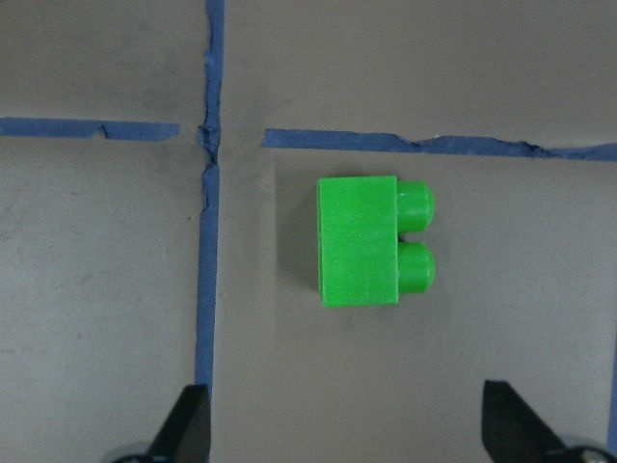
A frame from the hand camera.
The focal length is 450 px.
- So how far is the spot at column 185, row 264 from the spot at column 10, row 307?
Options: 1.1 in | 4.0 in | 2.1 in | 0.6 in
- 4.0 in
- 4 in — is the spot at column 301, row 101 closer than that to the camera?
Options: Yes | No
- No
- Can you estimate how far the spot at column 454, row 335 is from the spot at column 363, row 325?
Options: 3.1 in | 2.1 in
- 2.1 in
